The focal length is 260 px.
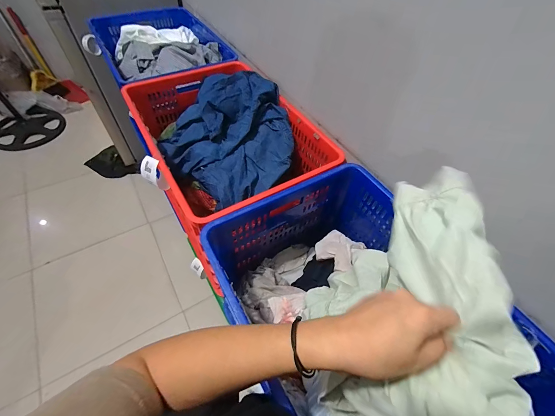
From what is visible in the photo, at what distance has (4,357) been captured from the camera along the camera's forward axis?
4.063 ft

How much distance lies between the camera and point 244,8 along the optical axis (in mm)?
981

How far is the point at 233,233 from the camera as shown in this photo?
573 mm

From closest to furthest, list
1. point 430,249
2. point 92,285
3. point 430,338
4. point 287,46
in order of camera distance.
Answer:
1. point 430,338
2. point 430,249
3. point 287,46
4. point 92,285

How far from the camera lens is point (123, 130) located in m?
1.664

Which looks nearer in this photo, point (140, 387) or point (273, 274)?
point (140, 387)

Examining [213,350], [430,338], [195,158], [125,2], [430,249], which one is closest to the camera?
[430,338]

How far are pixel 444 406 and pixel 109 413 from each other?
27.5 centimetres

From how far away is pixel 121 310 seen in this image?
1.572 metres

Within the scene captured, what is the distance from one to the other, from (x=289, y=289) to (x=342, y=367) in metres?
0.436

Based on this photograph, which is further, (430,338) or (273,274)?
(273,274)

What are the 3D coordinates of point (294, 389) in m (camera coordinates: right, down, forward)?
(0.037, 0.404, 0.573)

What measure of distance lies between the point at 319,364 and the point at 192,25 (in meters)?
1.454

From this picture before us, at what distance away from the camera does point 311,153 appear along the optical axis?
77.2 cm

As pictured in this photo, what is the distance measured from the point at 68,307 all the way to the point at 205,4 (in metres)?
1.703

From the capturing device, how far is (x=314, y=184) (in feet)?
1.967

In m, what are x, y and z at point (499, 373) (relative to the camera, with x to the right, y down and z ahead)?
(0.203, 0.151, 0.236)

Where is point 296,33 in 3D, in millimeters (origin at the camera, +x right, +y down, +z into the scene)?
(73, -686, 1012)

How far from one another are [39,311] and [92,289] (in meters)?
0.244

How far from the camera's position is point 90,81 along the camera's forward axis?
139.2 centimetres

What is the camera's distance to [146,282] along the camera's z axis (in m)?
1.663

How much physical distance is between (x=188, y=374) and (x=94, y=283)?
5.240 feet

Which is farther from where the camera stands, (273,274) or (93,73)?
(93,73)
